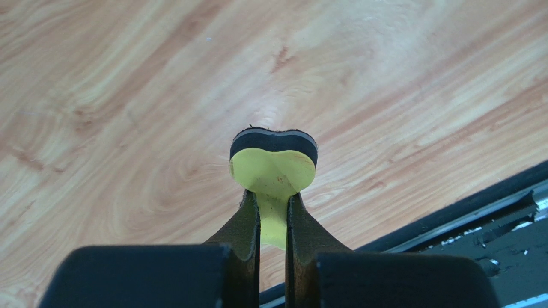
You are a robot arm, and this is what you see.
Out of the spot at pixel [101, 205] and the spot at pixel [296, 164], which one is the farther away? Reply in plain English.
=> That would be the spot at pixel [101, 205].
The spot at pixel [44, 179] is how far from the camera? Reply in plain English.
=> 29.9 cm.
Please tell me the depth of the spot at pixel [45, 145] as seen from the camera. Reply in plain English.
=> The camera is 27.9 cm from the spot at pixel [45, 145].
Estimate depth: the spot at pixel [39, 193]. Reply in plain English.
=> Maybe 30.7 cm.
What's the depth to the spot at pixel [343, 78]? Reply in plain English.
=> Close to 22.4 cm.
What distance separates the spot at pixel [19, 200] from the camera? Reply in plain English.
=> It's 31.5 cm away.
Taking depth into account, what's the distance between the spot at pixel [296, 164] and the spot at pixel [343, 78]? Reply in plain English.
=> Just about 13.5 cm.
